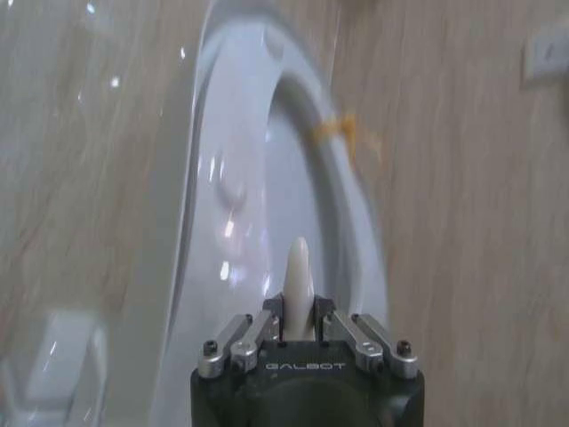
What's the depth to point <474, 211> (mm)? Roughly 694 mm.
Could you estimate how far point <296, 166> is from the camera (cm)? Roughly 46.3 cm.
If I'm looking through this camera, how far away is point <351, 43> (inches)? Roughly 42.0 in.
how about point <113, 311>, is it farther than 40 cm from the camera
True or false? True.
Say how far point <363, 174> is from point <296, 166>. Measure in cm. Roughly 13.4 cm.
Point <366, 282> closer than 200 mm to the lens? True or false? False.
